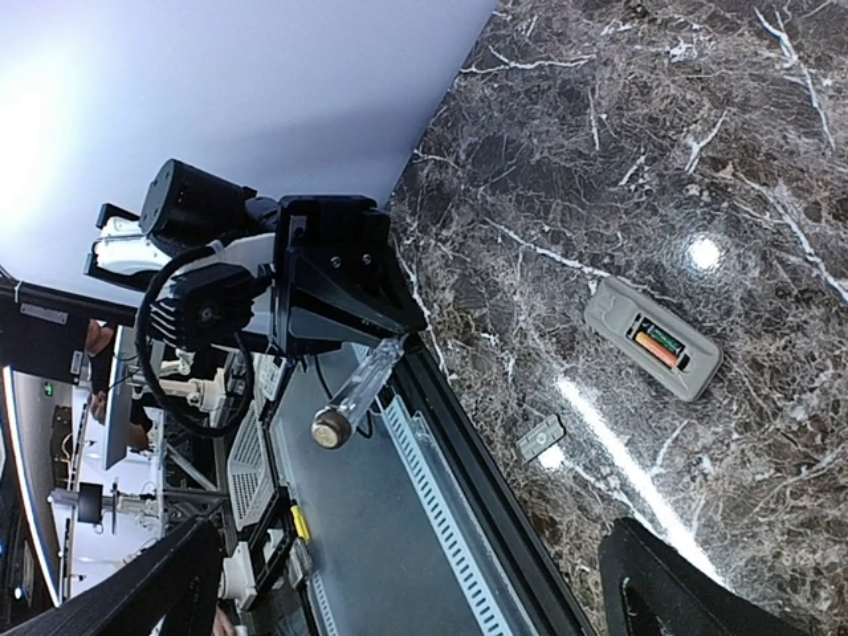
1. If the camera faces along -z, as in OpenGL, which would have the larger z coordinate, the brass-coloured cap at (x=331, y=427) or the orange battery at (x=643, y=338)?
The brass-coloured cap.
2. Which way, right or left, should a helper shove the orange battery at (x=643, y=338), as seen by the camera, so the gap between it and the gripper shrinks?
Left.
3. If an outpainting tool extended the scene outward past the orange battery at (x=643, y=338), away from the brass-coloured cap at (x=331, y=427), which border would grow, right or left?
Right.
